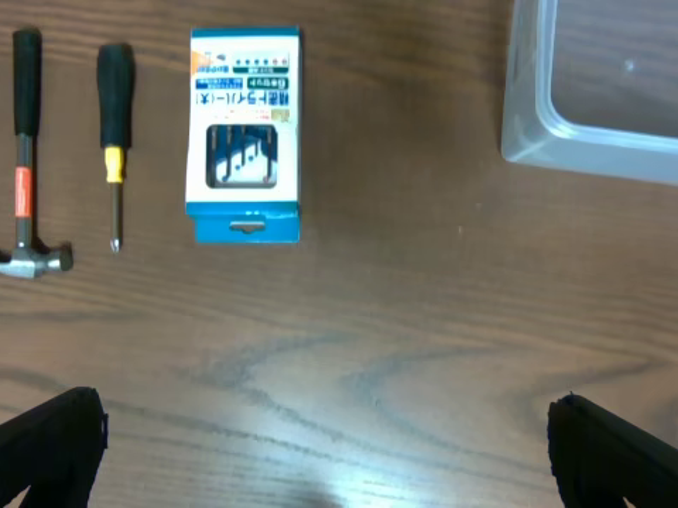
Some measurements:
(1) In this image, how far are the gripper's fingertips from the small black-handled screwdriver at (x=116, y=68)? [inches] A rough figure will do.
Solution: 13
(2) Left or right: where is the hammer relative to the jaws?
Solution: left
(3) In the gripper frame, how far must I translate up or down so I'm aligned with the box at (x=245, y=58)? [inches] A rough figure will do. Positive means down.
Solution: -2
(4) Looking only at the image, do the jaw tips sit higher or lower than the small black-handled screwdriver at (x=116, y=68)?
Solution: lower
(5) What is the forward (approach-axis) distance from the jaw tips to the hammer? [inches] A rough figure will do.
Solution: 8
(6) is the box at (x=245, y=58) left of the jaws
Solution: yes
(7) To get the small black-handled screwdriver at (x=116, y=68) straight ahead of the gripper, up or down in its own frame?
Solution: up
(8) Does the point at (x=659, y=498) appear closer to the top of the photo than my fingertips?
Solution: no
